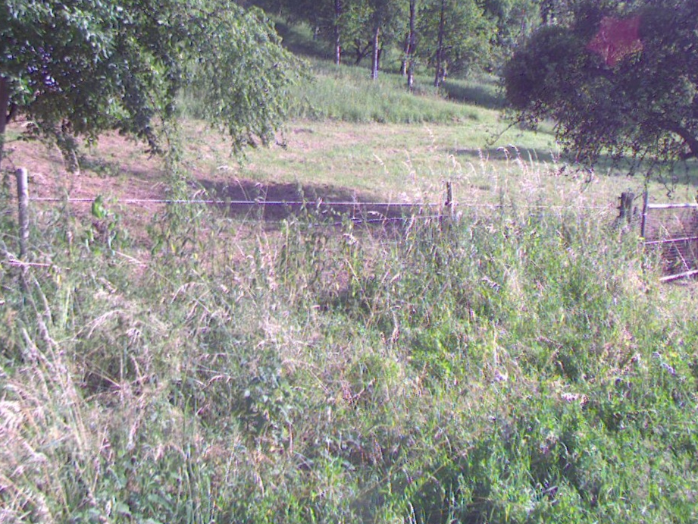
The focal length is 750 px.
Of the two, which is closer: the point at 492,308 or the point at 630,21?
the point at 492,308

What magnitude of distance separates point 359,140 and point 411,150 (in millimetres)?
2001

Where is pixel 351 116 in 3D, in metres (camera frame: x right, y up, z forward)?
(0.09, 6.75, 36.02)

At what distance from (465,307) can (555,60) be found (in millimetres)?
11621

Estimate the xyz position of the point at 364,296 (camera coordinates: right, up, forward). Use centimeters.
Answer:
(12, -26, 612)

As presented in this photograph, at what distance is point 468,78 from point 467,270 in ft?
191

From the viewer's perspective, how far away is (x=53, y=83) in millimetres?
9443

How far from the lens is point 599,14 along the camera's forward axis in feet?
56.6

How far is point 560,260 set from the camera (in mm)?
8100

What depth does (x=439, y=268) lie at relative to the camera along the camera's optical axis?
6.43 metres

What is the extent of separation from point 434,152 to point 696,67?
12.6m

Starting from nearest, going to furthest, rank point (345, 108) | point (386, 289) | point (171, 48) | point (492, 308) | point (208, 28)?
point (386, 289), point (492, 308), point (208, 28), point (171, 48), point (345, 108)

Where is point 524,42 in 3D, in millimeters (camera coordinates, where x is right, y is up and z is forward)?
(4045, 4953, 17807)

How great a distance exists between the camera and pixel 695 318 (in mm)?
7249

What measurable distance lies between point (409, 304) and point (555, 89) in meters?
12.0

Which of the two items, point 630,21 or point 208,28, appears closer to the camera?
point 208,28

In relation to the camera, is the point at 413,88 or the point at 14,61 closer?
the point at 14,61

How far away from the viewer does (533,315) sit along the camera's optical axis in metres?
6.97

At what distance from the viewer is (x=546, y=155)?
101ft

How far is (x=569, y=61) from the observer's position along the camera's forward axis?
1707cm

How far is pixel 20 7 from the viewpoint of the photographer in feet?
21.1

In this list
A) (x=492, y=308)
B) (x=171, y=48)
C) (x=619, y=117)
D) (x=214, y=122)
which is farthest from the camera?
(x=619, y=117)

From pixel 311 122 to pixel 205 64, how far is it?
25388 mm
